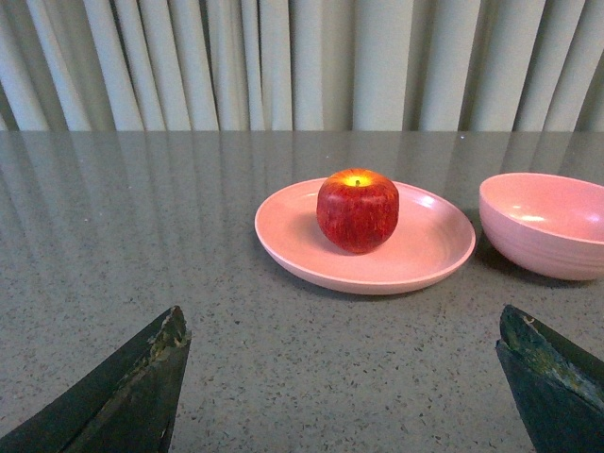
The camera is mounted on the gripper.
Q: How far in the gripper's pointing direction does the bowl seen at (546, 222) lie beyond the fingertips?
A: About 249 millimeters
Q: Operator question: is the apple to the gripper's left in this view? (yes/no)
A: No
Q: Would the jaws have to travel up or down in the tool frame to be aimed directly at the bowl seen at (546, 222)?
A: Down
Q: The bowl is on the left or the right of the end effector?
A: Right
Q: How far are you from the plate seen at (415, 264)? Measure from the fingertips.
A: About 238 millimeters
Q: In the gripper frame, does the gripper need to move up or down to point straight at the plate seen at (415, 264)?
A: Down
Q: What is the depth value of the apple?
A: About 298 millimeters
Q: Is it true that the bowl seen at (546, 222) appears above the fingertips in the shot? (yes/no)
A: Yes
